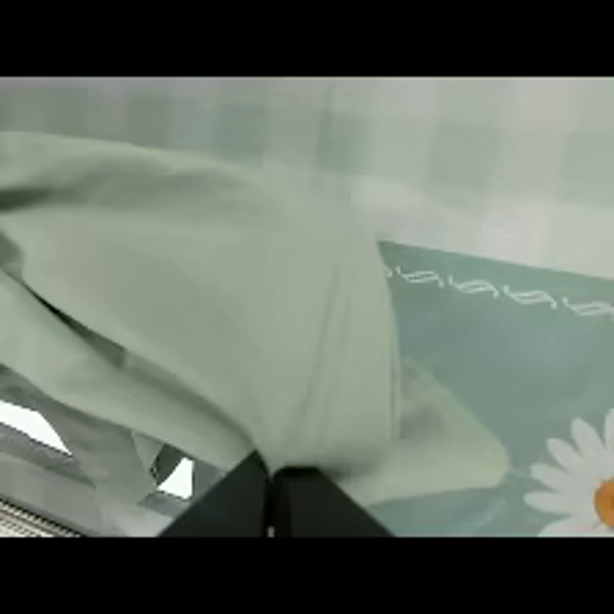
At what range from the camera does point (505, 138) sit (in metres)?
0.392

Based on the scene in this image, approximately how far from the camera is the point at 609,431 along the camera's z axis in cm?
39.8

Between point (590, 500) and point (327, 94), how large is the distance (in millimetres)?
323

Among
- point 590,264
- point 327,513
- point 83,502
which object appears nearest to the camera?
point 327,513

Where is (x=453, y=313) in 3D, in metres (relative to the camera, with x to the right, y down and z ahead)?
(0.126, -0.018, 0.424)

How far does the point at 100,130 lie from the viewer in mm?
506

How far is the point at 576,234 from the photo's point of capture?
0.387m

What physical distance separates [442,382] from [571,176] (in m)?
0.152

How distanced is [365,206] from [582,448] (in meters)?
0.213

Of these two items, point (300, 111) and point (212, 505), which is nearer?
point (212, 505)

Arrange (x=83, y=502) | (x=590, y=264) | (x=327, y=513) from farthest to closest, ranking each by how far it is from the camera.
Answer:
(x=83, y=502)
(x=590, y=264)
(x=327, y=513)

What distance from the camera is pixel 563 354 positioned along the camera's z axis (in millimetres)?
401

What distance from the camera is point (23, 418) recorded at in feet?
2.024

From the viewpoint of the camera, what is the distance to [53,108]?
0.519 metres

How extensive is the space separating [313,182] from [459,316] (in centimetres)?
13.8

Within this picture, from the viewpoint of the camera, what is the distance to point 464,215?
1.347 feet

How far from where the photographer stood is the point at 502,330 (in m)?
0.413

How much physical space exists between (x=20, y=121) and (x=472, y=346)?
1.346 feet

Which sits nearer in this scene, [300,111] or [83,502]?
[300,111]

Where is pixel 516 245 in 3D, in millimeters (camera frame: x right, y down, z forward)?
(160, -61, 401)

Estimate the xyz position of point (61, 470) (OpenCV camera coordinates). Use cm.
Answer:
(-20.0, 12.6, 61.5)

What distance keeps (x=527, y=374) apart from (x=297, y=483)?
0.301 metres

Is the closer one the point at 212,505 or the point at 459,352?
the point at 212,505
